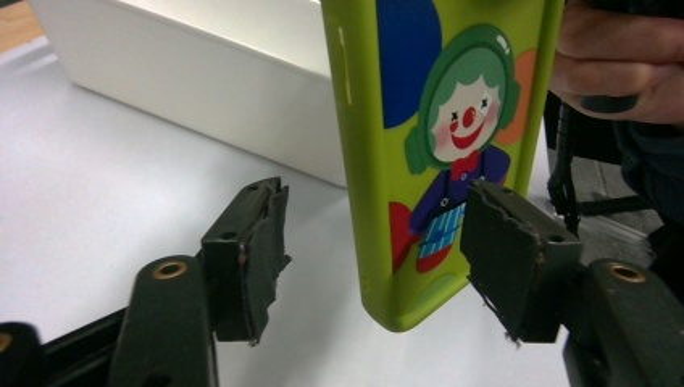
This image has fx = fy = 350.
Distance of the white tray located at 202,79 from the lens?
about 23.7 centimetres
Please tell me the depth of the table located at 97,176 as seen from the camera.
about 24.0 centimetres
Give me the range from the camera to pixel 486,315.
about 23.5 centimetres
What's the distance from my viewpoint to pixel 63,18?
about 23.6 centimetres
Quick one: pixel 458,278 or pixel 528,52, which is farther out from the camera?
pixel 458,278
At what distance from the camera does pixel 470,184 appear?
about 11.2 centimetres
Depth reading at pixel 315,302?
about 21.5 centimetres
I'd like to know the distance between the white tray located at 202,79 and the table located at 97,176.
about 9.9 centimetres
